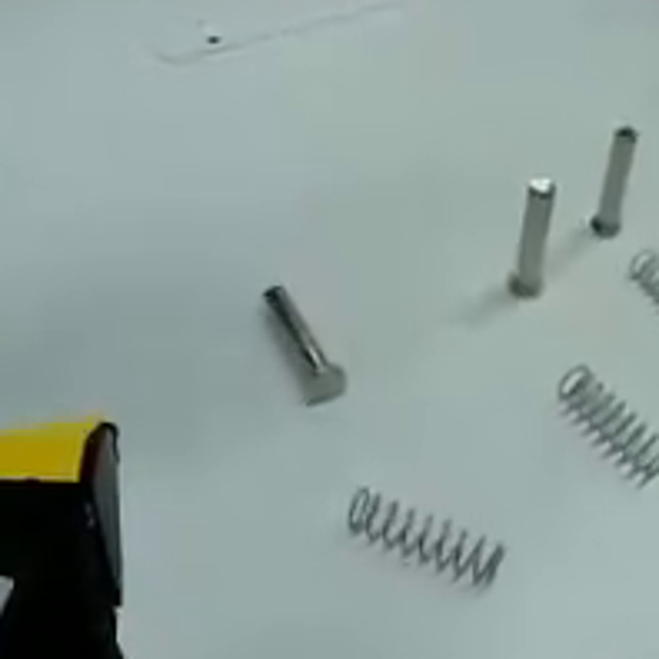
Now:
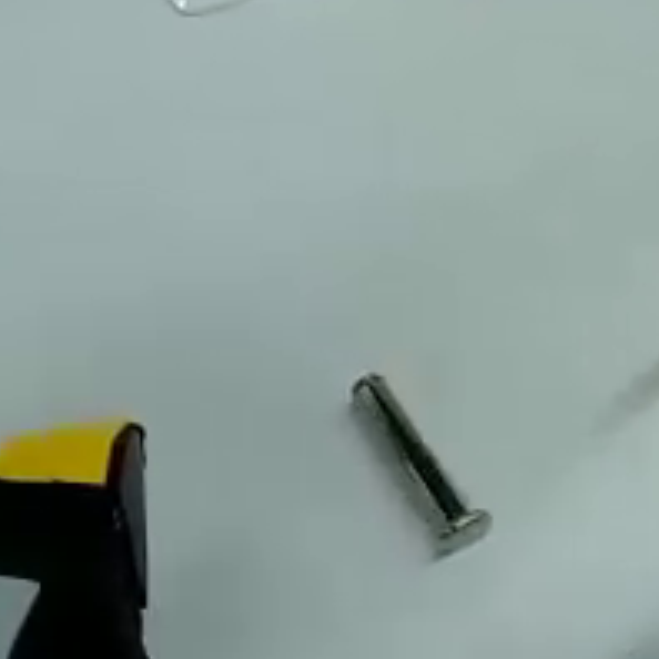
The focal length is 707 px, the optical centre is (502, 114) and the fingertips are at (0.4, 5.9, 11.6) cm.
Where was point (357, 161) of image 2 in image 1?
[293, 163]
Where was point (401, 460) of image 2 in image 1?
[291, 344]
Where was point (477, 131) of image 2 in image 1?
[390, 144]
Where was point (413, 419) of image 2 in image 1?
[304, 320]
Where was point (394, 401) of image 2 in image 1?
[291, 304]
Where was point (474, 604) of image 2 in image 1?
[330, 433]
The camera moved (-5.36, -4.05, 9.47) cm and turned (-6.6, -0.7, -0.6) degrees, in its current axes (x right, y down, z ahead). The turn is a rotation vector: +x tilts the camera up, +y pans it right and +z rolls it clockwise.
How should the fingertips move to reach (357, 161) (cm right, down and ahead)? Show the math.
Match in image 1: (293, 163)
Lens distortion: small
With the camera's turn undone = (293, 163) rotated by (6.6, 0.7, 0.6) degrees = (303, 79)
Parallax in y = 79 - 161 = -82 px
Pixels from centre = 79 - 114 = -35 px
Depth = (focal length × move down - pixels from centre × move ahead) / parallax = (707 × (-4.05) - (-35) × 9.47) / (-82) = (-2863.35 - (-331.45)) / (-82) = -2531.9 / (-82) = 30.9 cm
Right of the camera = (x - centre x) × depth / focal length = (357 - 502) × 30.9 / 707 = -6.3 cm
Down from the camera = (y - centre y) × depth / focal length = (161 - 114) × 30.9 / 707 = 2.1 cm
Offset = (right, down, depth) - fingertips = (-6.3, 2.1, 30.9) - (0.4, 5.9, 11.6) = (-6.7, -3.8, 19.3) cm
Would the fingertips close on that exact spot? no
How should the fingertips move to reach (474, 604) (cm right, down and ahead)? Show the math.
Match in image 1: (330, 433)
Lens distortion: too large to triangulate
Depth by eye ≈ 15.6 cm
Right of the camera ≈ -0.8 cm
Down from the camera ≈ 13.1 cm
Offset = (right, down, depth) - fingertips = (-0.8, 13.1, 15.6) - (0.4, 5.9, 11.6) = (-1.2, 7.2, 4.0) cm
Would the fingertips close on that exact spot? no
